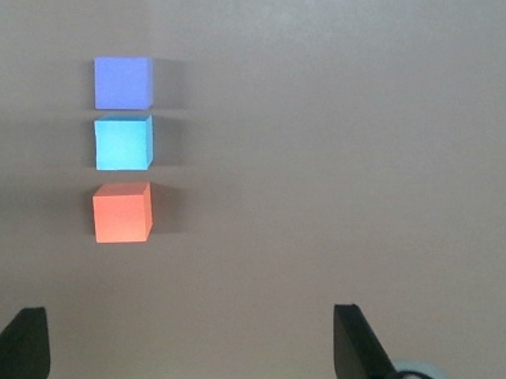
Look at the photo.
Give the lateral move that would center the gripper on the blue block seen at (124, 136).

The lateral shift required before the jaws line up with the blue block seen at (124, 136) is 10.5 centimeters left.

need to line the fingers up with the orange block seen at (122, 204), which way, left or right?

From the hand's current position, the orange block seen at (122, 204) is to the left.

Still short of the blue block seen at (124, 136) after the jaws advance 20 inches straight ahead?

no

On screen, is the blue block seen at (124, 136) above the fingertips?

Yes.

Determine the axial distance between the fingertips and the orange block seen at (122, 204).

Moving straight along its axis, the tool tip reaches the level of the orange block seen at (122, 204) after 42.2 centimeters.

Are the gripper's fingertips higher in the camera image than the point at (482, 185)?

No.

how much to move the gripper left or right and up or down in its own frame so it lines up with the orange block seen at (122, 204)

Aligning the claw with the orange block seen at (122, 204) in gripper coordinates takes 10.9 centimeters left and 7.0 centimeters down.

